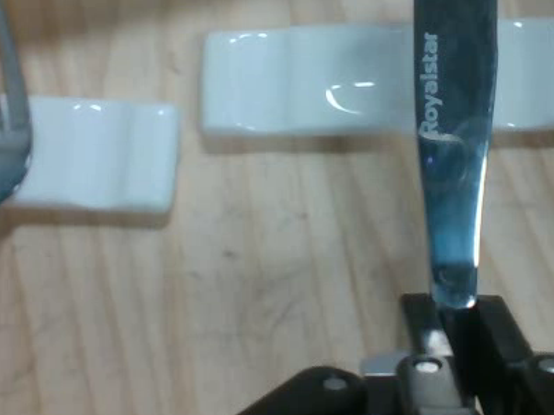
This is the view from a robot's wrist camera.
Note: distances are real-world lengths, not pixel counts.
**Question:** Compute the norm of the vector from the spot at pixel <297, 291> to the spot at pixel <56, 164>. Tell me briefly.
**Answer:** roughly 0.081 meters

**Question:** Distance of the spot at pixel <277, 139> from the lens? Answer in a sentence.
**Answer:** It's roughly 0.259 meters from the lens.

**Question:** What is the distance between the spot at pixel <472, 126> and the spot at pixel <347, 345>, measured point to point? Answer in a sentence.
**Answer:** My estimate is 0.098 meters.

**Question:** I want to know how far the spot at pixel <277, 139> is from the spot at pixel <491, 193>. Tell me briefly.
**Answer:** Approximately 0.066 meters.

**Question:** Depth of the spot at pixel <56, 164> from the viewer? Tell me briefly.
**Answer:** Close to 0.256 meters.

**Question:** Along the camera's viewing axis, how much farther is the spot at pixel <13, 391> than the spot at pixel <472, 126>? Answer in a sentence.
**Answer:** The spot at pixel <13, 391> sits 0.087 meters further back.

